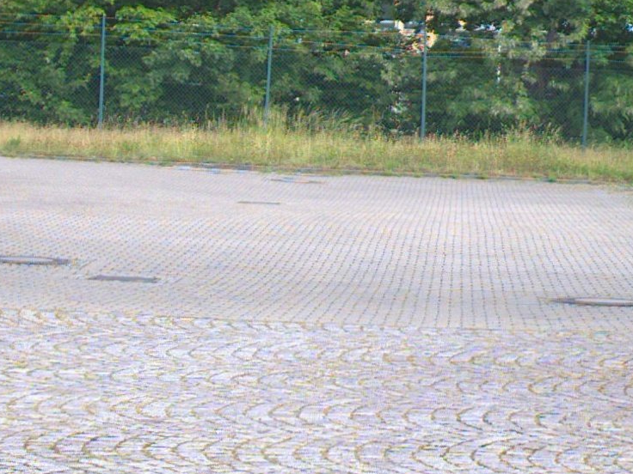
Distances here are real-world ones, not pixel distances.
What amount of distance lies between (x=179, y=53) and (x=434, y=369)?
51.1m

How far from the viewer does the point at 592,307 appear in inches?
809

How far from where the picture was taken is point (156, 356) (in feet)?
51.0

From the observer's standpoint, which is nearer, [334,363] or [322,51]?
[334,363]

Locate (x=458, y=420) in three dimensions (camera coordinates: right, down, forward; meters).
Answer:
(0.63, 0.80, 12.99)

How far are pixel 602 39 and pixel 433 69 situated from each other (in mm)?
4993

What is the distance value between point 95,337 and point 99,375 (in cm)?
197

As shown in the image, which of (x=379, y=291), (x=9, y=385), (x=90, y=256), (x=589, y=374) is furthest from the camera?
(x=90, y=256)

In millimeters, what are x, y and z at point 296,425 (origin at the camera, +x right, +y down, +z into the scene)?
(-87, 801, 12611)

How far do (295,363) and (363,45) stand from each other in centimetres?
5304

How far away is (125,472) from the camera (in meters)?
11.1

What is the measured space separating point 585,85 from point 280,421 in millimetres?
57745

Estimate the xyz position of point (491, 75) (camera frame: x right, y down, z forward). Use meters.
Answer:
(4.04, -3.72, 67.99)

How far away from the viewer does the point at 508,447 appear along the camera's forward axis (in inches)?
480

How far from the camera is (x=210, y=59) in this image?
66.1 metres

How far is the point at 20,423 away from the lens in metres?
12.4

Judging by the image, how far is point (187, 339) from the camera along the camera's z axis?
16538mm

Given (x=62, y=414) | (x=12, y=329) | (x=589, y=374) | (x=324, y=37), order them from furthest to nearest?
(x=324, y=37) → (x=12, y=329) → (x=589, y=374) → (x=62, y=414)

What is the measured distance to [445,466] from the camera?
1156 centimetres

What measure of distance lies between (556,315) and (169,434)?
25.6 ft

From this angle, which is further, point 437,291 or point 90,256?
point 90,256

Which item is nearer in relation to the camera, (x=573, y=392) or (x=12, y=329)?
(x=573, y=392)

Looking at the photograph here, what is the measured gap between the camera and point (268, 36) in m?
66.3
